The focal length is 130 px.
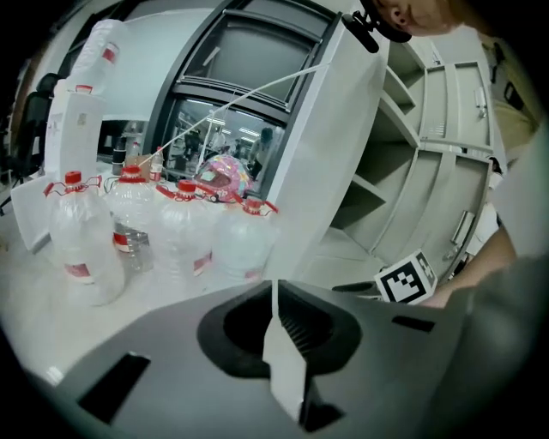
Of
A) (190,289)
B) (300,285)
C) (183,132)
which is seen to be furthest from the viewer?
(183,132)

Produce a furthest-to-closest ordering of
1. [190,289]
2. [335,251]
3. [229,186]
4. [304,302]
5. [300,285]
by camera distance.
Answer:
1. [229,186]
2. [190,289]
3. [335,251]
4. [300,285]
5. [304,302]

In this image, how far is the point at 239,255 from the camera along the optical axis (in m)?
0.461

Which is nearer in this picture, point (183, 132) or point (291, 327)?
point (291, 327)

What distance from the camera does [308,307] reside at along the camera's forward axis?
0.230 feet

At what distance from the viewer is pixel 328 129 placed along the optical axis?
0.346 meters

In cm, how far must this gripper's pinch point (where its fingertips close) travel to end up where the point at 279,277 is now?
33.4

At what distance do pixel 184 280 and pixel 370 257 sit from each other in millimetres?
729

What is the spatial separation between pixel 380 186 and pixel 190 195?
716mm

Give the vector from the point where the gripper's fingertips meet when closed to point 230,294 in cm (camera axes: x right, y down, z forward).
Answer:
(-3.8, -0.2, -3.2)

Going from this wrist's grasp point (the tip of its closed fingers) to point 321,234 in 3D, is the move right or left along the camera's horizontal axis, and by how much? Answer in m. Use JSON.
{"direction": "right", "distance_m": 0.107}

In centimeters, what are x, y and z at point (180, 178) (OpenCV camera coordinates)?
(-66.7, -28.6, 77.7)

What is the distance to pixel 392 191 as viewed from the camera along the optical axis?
1.204ft

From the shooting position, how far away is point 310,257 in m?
0.332

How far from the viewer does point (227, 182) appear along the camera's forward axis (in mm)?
651

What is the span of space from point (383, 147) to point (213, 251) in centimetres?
84.3

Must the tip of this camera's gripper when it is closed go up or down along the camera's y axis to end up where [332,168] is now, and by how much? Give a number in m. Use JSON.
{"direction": "up", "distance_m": 0.180}

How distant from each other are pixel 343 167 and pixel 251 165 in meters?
0.909

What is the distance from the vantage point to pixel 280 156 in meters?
0.831

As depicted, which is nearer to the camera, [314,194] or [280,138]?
[314,194]

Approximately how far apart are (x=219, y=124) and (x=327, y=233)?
1.073 m

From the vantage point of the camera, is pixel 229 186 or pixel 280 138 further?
pixel 280 138

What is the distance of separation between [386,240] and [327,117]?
0.466 m

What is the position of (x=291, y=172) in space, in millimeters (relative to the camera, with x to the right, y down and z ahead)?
(75, -212, 571)

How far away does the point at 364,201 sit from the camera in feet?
1.584

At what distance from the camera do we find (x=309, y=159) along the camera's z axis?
42.7 cm

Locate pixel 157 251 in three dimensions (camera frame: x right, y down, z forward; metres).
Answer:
(-0.414, 0.116, 0.357)
